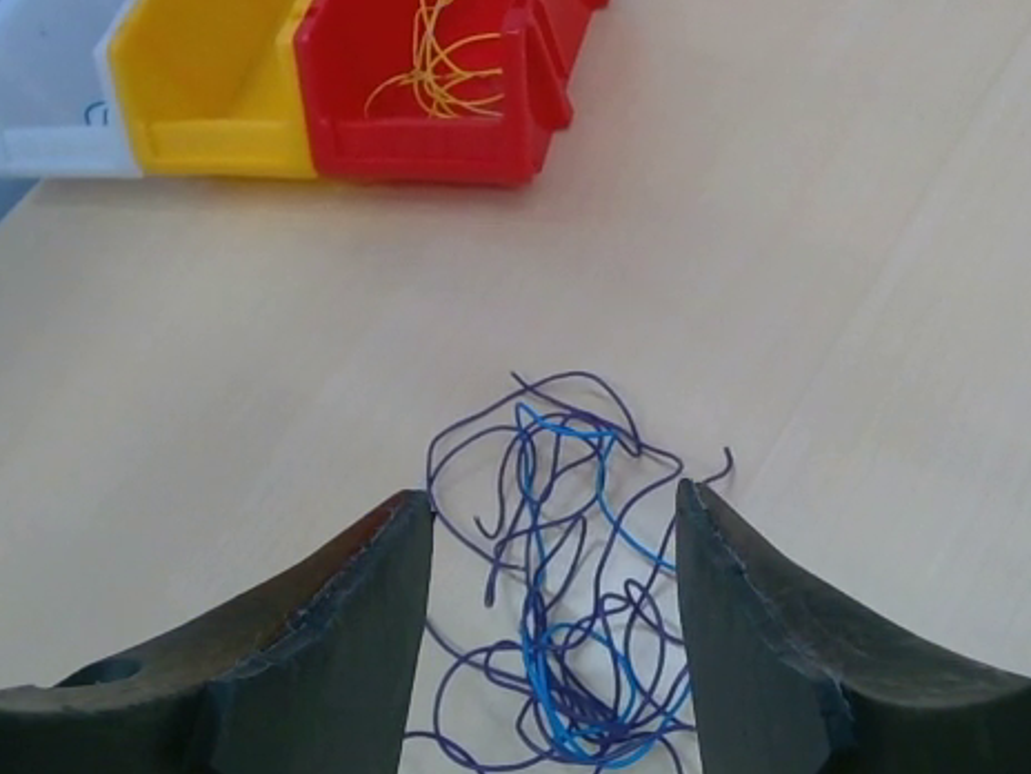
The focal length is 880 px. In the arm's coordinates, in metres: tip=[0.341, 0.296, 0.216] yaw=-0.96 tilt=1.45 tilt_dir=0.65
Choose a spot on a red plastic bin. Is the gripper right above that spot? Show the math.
Red plastic bin: at (358, 30)
Where the gripper would land: (719, 731)
Error right in the image ≈ -0.145 m
Error up in the image ≈ 0.340 m
Image right, in the arm's axes = (cos(yaw), sin(yaw)) = (cos(-0.96), sin(-0.96)) = (0.574, -0.819)
Image up, in the arm's axes = (-sin(yaw), cos(yaw)) = (0.819, 0.574)
Move = error right * image right + error up * image up = -0.145 * (0.574, -0.819) + 0.340 * (0.819, 0.574) = (0.195, 0.314) m
New position = tip + move = (0.341, 0.296) + (0.195, 0.314) = (0.536, 0.610) m
Distance to move = sqrt(0.195^2 + 0.314^2) = 0.370 m
Lined up (within 0.02 m)? 0.370 >= 0.02, so no
